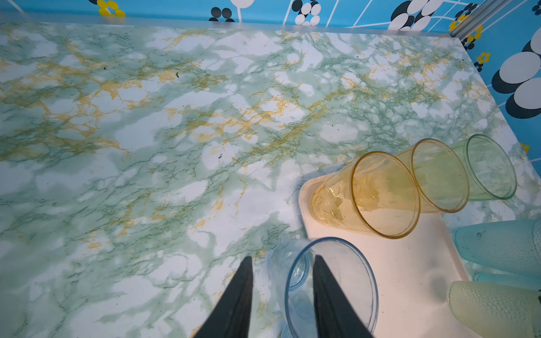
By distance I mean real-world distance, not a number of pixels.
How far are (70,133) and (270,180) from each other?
287 millimetres

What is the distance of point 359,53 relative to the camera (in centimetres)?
46.9

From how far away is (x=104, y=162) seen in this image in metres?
0.261

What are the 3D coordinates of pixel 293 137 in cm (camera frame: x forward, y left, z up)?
(35.1, -2.6, 3.8)

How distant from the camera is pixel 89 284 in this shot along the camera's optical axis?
0.725 ft

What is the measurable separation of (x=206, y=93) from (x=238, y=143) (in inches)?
3.99

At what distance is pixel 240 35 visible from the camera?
38.8 cm

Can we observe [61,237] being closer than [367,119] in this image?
Yes

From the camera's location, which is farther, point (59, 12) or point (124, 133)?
point (59, 12)

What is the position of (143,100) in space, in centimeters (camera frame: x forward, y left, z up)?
(30.0, 21.6, 8.8)

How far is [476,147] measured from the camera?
27.5 centimetres

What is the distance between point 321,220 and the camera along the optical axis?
0.290 meters

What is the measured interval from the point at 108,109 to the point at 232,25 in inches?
10.95

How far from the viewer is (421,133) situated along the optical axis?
44.2cm

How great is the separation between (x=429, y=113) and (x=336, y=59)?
0.873 feet

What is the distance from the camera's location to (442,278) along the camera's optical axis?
13.43 inches

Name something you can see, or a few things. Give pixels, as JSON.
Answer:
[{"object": "tall blue tumbler", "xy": [351, 269]}]

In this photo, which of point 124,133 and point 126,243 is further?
point 124,133
